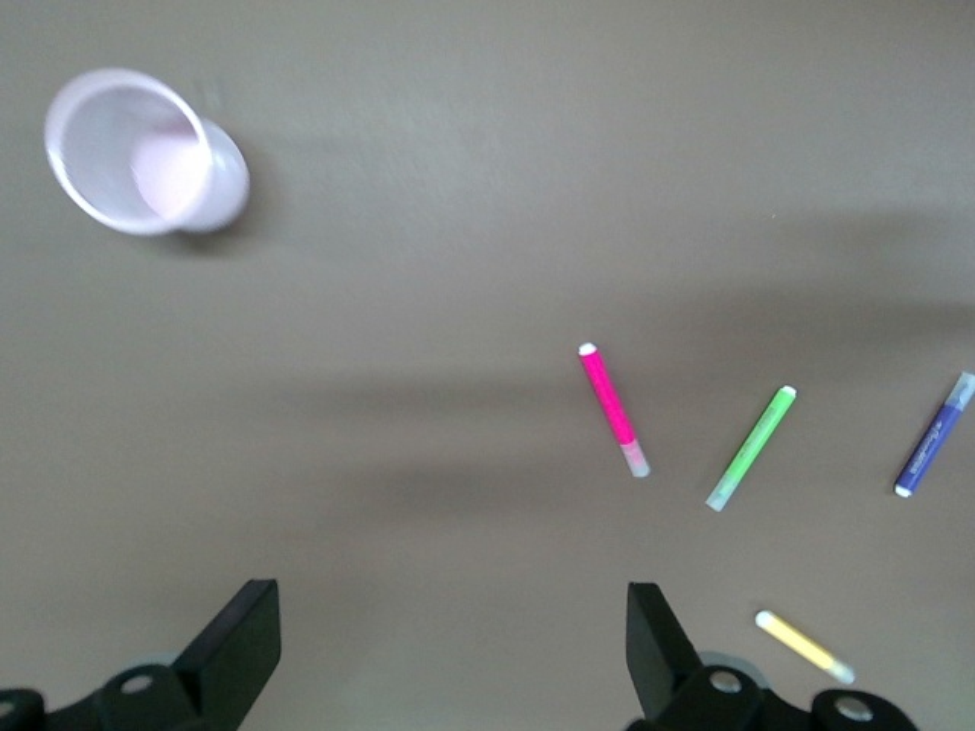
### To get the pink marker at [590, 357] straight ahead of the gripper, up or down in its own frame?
You'd move up.

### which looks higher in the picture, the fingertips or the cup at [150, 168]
The cup at [150, 168] is higher in the picture.

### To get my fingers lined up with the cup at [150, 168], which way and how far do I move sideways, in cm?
Around 23.7 centimetres to the left.

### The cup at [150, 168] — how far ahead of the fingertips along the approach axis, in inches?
Around 10.9 inches to go.

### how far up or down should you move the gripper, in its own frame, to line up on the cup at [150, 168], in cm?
It's 18.6 centimetres up.

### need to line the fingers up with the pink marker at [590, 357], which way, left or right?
Right, judging by the image.

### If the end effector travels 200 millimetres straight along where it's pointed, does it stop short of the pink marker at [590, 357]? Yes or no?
Yes

